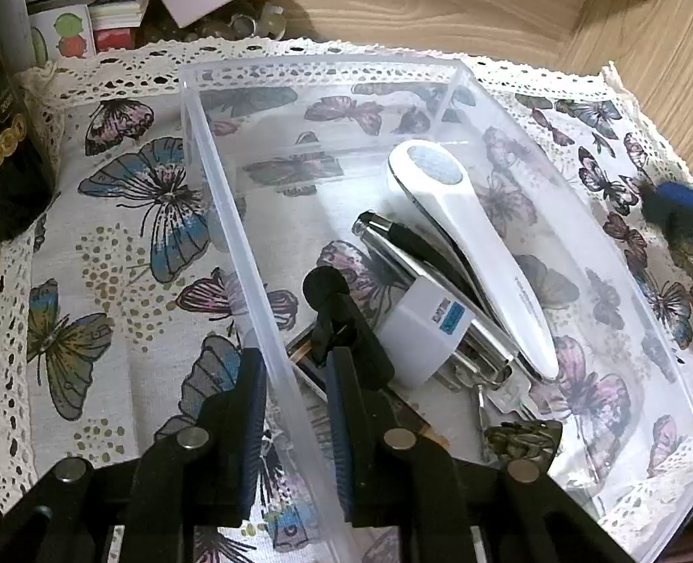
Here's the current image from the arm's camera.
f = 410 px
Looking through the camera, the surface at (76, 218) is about 18.2 centimetres away.
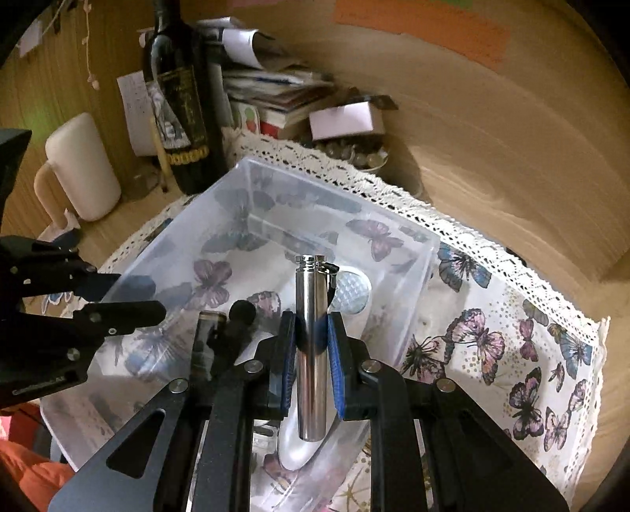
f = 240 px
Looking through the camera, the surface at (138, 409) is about 12.9 centimetres away.
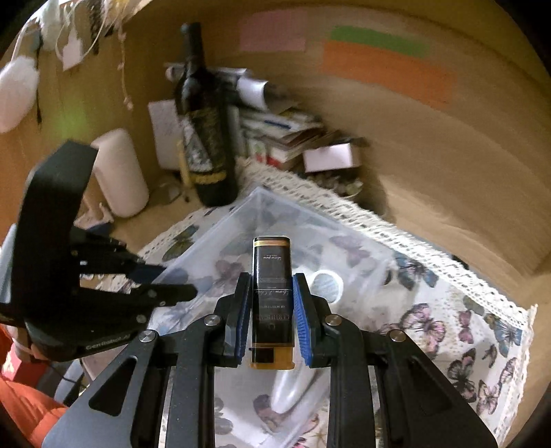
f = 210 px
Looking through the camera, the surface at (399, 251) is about 26.4 centimetres away.
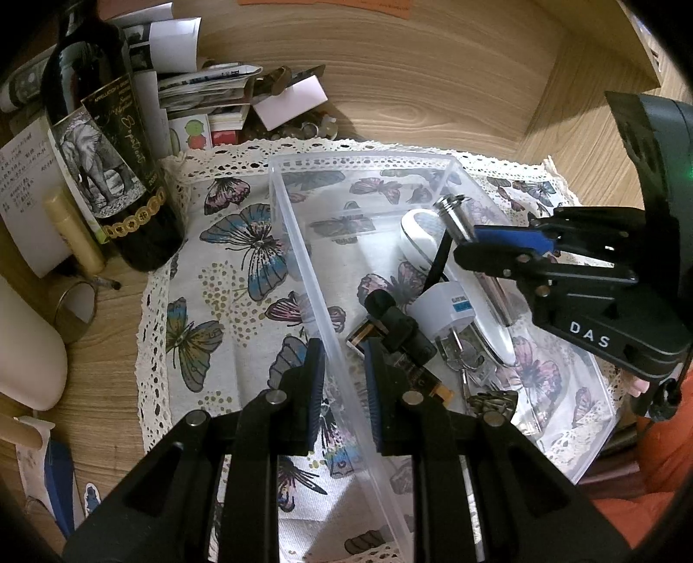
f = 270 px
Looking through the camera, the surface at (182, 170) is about 19.8 centimetres away.
